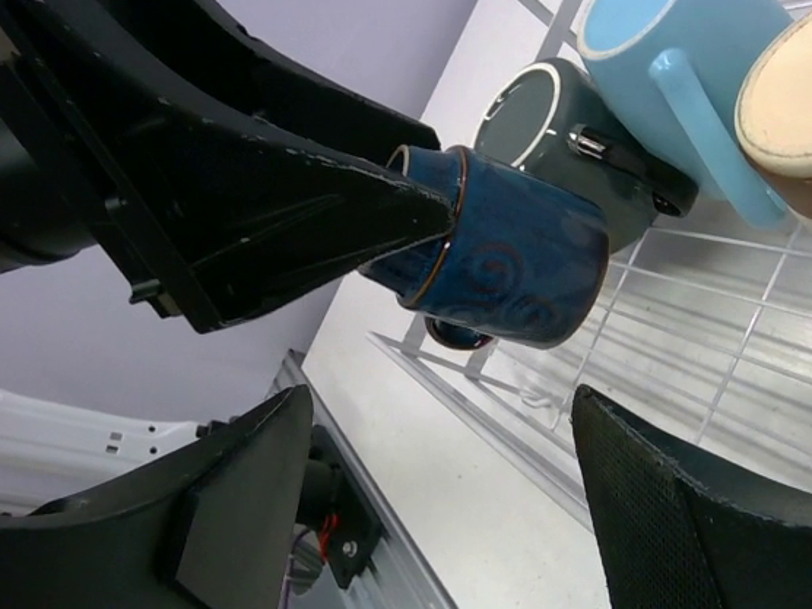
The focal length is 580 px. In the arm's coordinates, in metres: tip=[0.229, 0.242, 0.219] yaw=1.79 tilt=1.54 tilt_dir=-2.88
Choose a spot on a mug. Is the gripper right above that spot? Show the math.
Mug: at (517, 270)
Going straight down, the gripper lands at: (803, 533)
Gap right in the picture ≈ 0.005 m (as if seen from straight overhead; perspective puts the point's pixel left of the landing spot)
Gap up in the picture ≈ 0.054 m
Picture right, in the arm's axes = (cos(yaw), sin(yaw)) = (cos(1.79), sin(1.79)) = (-0.217, 0.976)
Picture up, in the arm's axes = (-sin(yaw), cos(yaw)) = (-0.976, -0.217)
Move = gap right * picture right + gap up * picture up = 0.005 * (-0.217, 0.976) + 0.054 * (-0.976, -0.217) = (-0.054, -0.007) m
Goal = tip + move = (0.229, 0.242) + (-0.054, -0.007) = (0.175, 0.235) m
Distance to move = sqrt((-0.054)^2 + (-0.007)^2) = 0.054 m
Lined up (within 0.02 m)? 0.054 >= 0.02, so no
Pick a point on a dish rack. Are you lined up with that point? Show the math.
Dish rack: at (722, 332)
Going straight down, the gripper lands at: (803, 533)
Gap right in the picture ≈ -0.003 m
Gap up in the picture ≈ 0.109 m
Picture right, in the arm's axes = (cos(yaw), sin(yaw)) = (cos(1.79), sin(1.79)) = (-0.217, 0.976)
Picture up, in the arm's axes = (-sin(yaw), cos(yaw)) = (-0.976, -0.217)
Move = gap right * picture right + gap up * picture up = -0.003 * (-0.217, 0.976) + 0.109 * (-0.976, -0.217) = (-0.106, -0.027) m
Goal = tip + move = (0.229, 0.242) + (-0.106, -0.027) = (0.123, 0.215) m
Distance to move = sqrt((-0.106)^2 + (-0.027)^2) = 0.109 m
Lined up (within 0.02 m)? 0.109 >= 0.02, so no
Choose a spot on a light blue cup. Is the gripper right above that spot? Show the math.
Light blue cup: at (673, 34)
Going straight down, the gripper lands at: (803, 533)
Gap right in the picture ≈ 0.072 m (as if seen from straight overhead; perspective puts the point's pixel left of the landing spot)
Gap up in the picture ≈ 0.144 m
Picture right, in the arm's axes = (cos(yaw), sin(yaw)) = (cos(1.79), sin(1.79)) = (-0.217, 0.976)
Picture up, in the arm's axes = (-sin(yaw), cos(yaw)) = (-0.976, -0.217)
Move = gap right * picture right + gap up * picture up = 0.072 * (-0.217, 0.976) + 0.144 * (-0.976, -0.217) = (-0.156, 0.039) m
Goal = tip + move = (0.229, 0.242) + (-0.156, 0.039) = (0.073, 0.281) m
Distance to move = sqrt((-0.156)^2 + 0.039^2) = 0.161 m
Lined up (within 0.02 m)? 0.161 >= 0.02, so no
